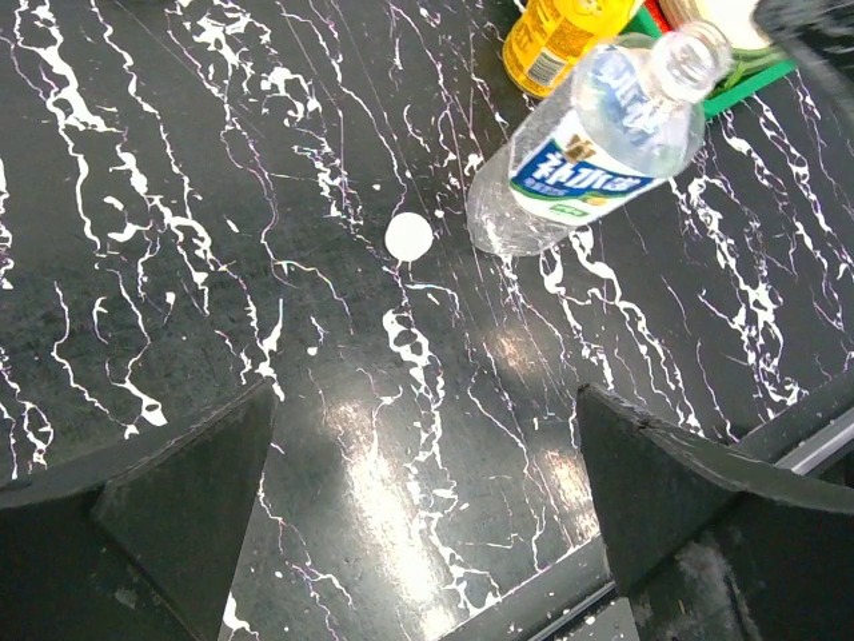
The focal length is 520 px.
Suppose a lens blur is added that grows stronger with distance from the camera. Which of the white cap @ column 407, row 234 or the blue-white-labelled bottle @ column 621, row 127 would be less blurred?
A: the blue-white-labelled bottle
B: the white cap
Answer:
A
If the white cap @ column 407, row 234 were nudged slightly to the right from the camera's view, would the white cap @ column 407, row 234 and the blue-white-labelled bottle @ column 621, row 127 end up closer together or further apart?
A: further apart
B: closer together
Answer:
B
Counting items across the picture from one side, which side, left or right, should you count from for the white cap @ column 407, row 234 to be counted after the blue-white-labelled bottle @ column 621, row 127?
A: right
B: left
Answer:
A
